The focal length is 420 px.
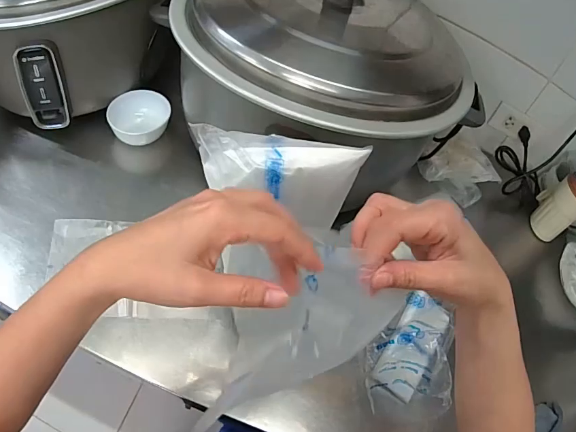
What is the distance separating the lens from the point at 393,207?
291 mm

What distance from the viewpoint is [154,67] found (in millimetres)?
669

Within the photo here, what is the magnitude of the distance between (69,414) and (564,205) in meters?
1.442

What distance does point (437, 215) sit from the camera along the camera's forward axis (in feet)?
0.849

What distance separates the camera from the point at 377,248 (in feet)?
0.853

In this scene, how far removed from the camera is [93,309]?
0.762 ft

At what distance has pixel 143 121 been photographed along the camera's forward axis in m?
0.660

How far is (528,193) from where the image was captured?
2.615ft

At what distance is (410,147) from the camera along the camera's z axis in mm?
591

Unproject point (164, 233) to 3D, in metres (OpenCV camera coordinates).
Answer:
(-0.068, 0.009, 0.223)

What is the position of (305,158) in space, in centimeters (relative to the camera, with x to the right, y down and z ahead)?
(1.4, -4.4, 32.3)

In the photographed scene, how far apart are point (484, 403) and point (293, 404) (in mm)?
274

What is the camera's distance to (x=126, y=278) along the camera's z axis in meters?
0.219

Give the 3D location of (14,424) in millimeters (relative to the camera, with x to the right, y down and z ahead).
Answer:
(-203, 154, 235)

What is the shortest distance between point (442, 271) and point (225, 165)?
182 millimetres

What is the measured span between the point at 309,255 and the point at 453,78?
38.3 cm
